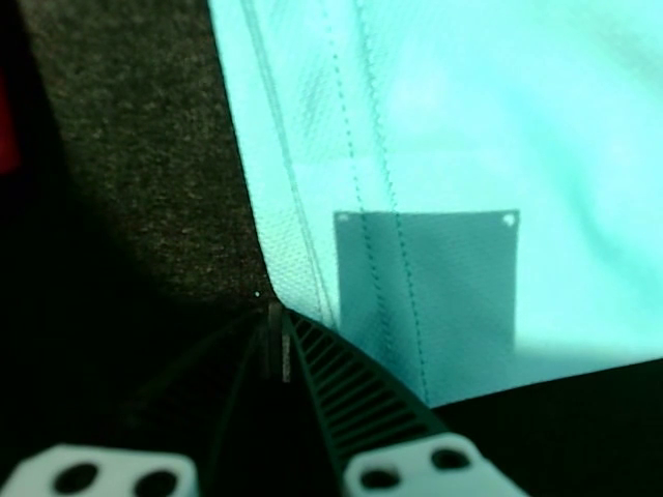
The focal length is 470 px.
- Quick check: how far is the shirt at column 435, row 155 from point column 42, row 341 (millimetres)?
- 116 millimetres
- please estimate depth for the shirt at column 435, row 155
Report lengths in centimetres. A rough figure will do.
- 13 centimetres
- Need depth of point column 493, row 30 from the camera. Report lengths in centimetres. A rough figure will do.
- 12 centimetres
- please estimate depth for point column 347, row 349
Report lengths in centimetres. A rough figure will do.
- 11 centimetres
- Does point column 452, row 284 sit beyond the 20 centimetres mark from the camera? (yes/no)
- no
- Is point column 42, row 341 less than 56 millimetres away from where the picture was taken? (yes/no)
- no
